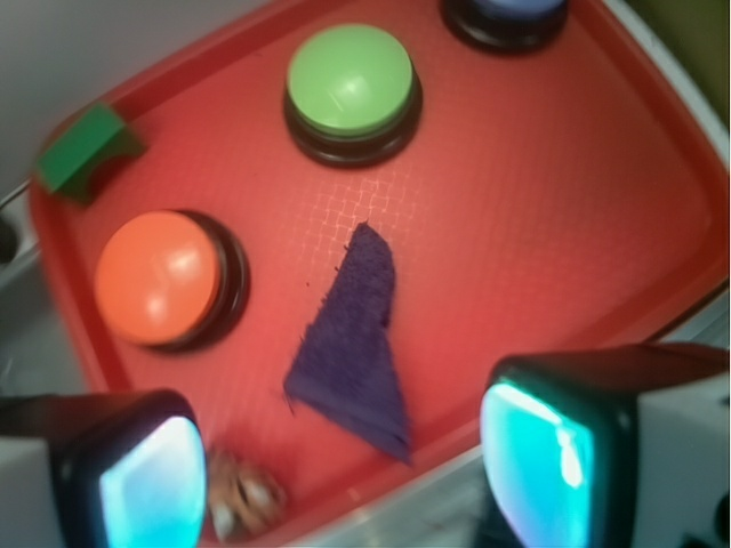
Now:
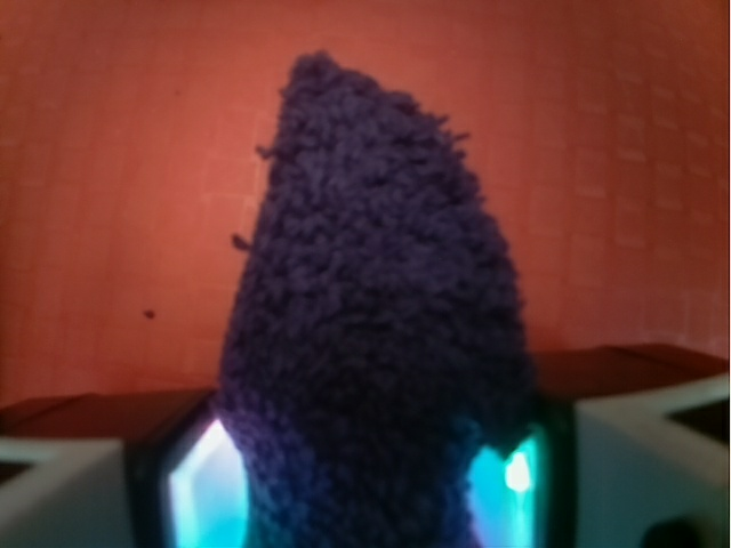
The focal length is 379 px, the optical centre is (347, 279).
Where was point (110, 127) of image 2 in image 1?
[292, 221]
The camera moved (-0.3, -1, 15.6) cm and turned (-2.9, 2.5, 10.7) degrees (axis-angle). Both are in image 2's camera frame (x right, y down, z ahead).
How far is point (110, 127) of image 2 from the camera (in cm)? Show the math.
In image 1: (292, 221)
Lens distortion: too large to triangulate
Depth ≈ 7.1 cm
